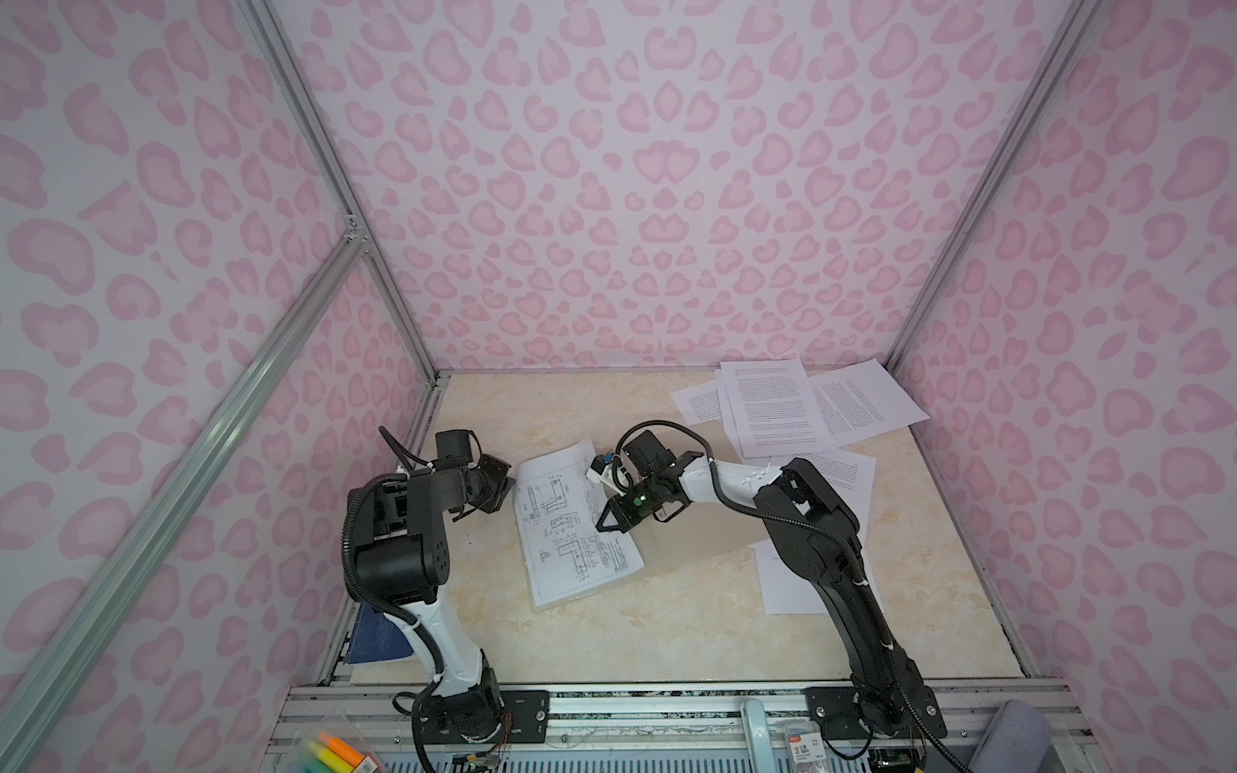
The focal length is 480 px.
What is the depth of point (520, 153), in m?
0.879
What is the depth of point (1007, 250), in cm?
88.7
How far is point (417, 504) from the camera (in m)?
0.538
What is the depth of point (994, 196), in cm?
88.9
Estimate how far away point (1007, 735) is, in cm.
70.2
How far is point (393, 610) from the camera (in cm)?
53.0
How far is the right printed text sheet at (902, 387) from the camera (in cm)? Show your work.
Physical span ≈ 20.4 cm
Edge pixels: (873, 357), (930, 417)
Span in pixels = √((930 − 873)² + (417 − 357)²) = 83 px
Depth = focal length × physical span / span in pixels = 480 × 20.4 / 83 = 118.0 cm
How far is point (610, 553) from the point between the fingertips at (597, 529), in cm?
5.4
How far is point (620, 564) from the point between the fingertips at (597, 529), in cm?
8.3
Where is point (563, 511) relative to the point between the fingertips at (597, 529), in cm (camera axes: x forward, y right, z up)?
3.1, -7.2, 2.8
